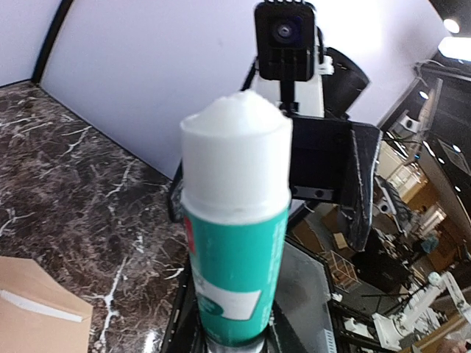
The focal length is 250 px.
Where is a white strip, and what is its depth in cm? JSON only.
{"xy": [46, 312], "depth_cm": 26.0}
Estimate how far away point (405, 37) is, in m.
0.52
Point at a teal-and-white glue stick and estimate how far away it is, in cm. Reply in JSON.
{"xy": [236, 196], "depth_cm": 4.5}
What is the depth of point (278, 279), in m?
0.67
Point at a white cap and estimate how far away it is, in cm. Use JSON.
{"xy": [238, 141], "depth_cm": 4.1}
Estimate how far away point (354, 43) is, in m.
0.56
